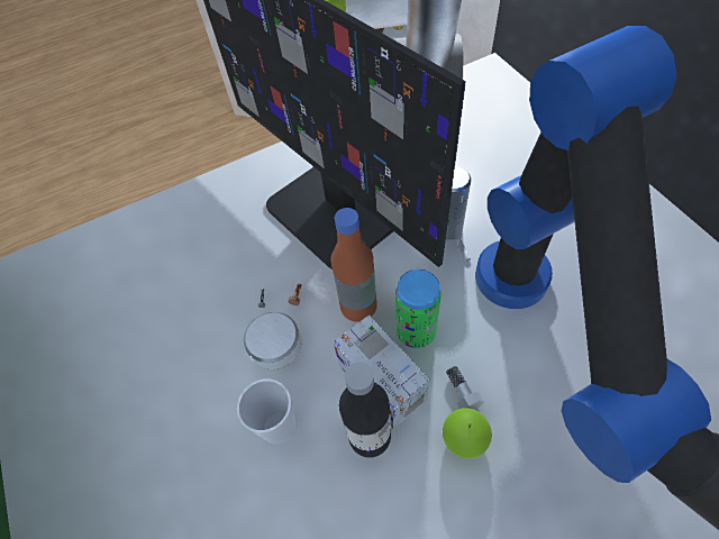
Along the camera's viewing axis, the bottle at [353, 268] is 0.698 metres out.
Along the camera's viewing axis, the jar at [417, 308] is 0.683 metres out.
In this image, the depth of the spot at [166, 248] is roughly 0.927 metres.
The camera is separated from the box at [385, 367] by 0.685 metres.
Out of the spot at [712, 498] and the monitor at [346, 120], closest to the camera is the spot at [712, 498].
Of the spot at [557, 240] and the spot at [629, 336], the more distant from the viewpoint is the spot at [557, 240].
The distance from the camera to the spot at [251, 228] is 0.939 metres.
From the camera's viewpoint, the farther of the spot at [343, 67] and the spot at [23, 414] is the spot at [23, 414].
